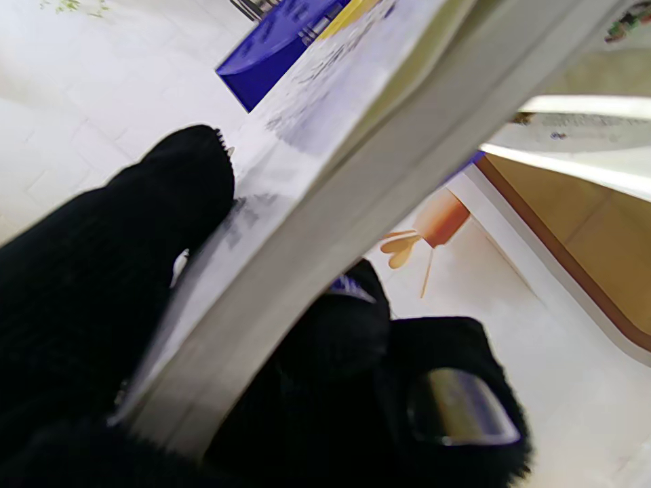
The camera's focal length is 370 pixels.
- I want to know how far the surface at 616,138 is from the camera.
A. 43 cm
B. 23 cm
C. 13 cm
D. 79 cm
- B. 23 cm
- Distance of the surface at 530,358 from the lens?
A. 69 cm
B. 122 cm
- A. 69 cm
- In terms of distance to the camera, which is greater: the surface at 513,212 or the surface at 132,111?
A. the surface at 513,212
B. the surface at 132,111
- A. the surface at 513,212
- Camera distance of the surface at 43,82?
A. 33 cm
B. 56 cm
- B. 56 cm
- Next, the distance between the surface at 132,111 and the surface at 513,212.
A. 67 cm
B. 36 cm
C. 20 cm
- A. 67 cm
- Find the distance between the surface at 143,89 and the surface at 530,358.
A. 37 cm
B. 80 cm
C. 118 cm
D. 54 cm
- B. 80 cm
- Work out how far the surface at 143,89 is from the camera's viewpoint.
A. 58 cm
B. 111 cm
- A. 58 cm
